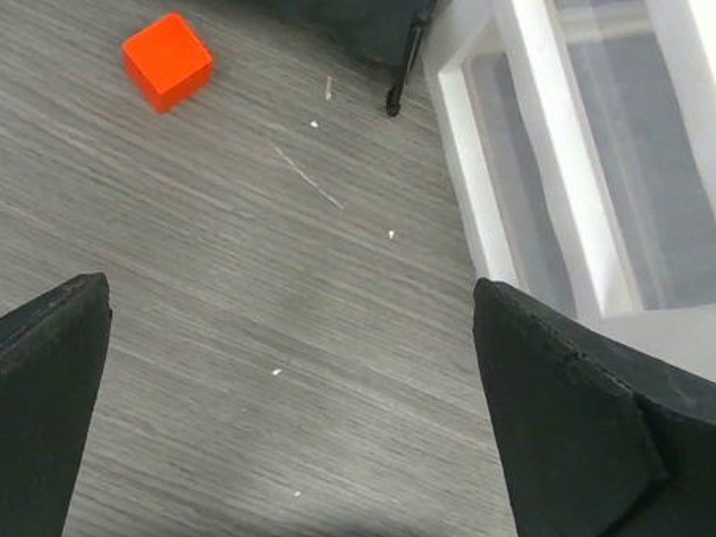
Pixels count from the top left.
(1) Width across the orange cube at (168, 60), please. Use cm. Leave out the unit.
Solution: 2.9
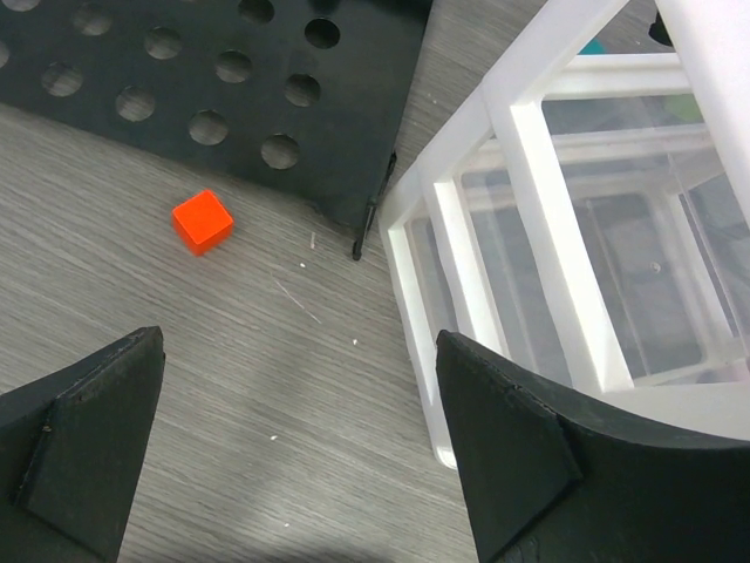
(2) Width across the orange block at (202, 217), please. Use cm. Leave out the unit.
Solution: 2.8
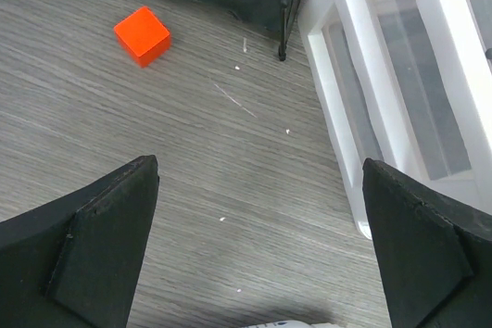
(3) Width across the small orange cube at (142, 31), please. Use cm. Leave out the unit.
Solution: 2.7
